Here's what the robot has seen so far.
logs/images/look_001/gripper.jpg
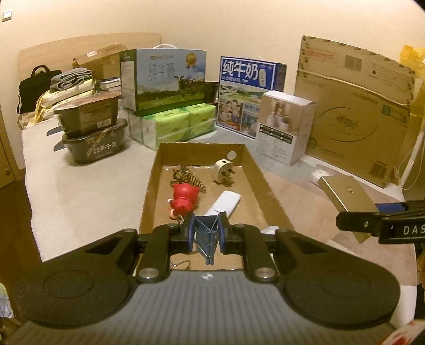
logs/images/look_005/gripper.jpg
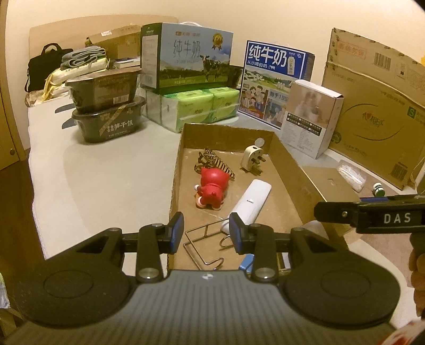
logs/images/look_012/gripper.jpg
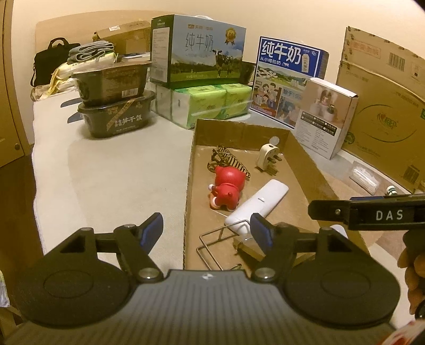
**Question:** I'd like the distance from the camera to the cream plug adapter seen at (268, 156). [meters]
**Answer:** 0.362

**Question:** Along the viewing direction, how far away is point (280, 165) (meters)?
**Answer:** 0.404

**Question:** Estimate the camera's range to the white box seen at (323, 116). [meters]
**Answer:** 0.433

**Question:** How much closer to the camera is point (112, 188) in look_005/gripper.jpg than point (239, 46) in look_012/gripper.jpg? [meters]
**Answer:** 0.211

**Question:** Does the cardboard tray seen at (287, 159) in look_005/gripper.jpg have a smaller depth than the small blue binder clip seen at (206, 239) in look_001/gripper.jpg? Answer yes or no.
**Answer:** No

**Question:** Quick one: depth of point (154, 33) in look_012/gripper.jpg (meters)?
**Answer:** 0.437

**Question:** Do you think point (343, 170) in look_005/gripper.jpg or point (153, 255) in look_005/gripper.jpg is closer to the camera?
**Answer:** point (153, 255) in look_005/gripper.jpg

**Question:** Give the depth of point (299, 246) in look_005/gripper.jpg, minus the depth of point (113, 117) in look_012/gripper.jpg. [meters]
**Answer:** -0.339

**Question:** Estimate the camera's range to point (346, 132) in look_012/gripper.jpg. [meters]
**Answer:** 0.481

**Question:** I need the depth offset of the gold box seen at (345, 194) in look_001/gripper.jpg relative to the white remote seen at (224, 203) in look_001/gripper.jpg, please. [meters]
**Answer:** -0.194

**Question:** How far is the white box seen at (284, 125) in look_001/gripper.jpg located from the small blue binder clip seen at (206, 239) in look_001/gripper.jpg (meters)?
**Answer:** 0.461

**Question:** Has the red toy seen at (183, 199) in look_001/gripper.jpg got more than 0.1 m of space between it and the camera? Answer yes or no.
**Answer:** Yes

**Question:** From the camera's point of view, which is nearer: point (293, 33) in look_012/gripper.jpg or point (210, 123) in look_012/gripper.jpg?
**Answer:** point (210, 123) in look_012/gripper.jpg

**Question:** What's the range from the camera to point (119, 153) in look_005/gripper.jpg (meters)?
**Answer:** 0.420

